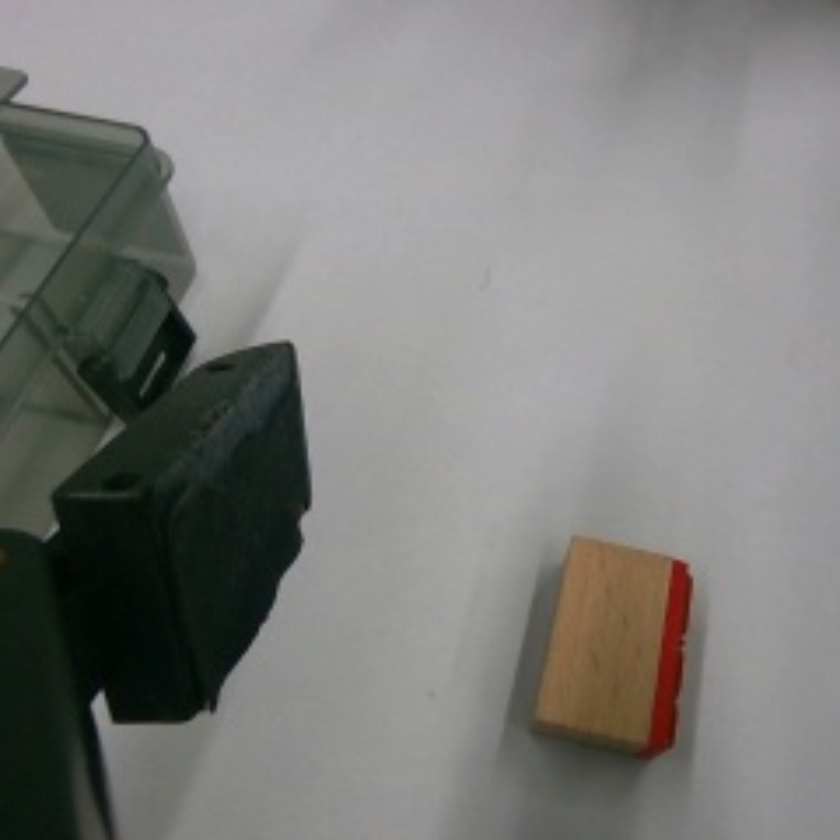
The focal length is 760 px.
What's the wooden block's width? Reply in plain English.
I'd put it at 2 cm.
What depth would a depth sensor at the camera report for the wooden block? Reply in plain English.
That's 14 cm.
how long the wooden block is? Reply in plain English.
I'd guess 4 cm.
